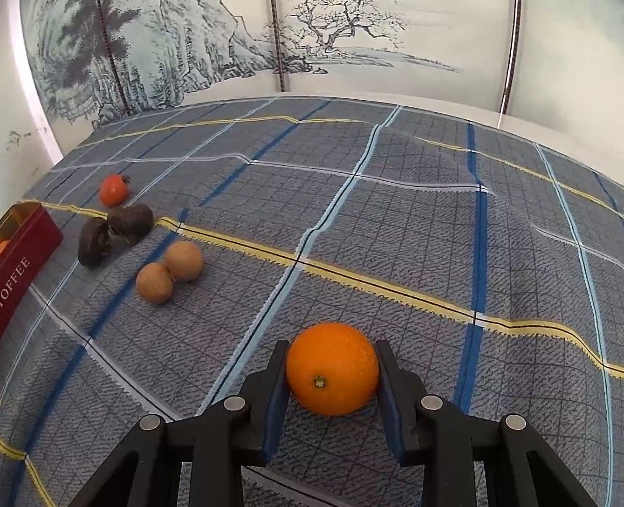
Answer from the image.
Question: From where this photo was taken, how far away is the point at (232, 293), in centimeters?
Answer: approx. 15.8 cm

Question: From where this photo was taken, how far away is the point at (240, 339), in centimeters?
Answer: approx. 13.7 cm

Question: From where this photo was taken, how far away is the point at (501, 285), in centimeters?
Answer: approx. 13.9 cm

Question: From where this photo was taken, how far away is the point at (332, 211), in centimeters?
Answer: approx. 20.0 cm

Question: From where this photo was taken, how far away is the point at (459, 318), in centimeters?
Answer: approx. 13.0 cm

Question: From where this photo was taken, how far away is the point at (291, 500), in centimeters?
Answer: approx. 8.1 cm

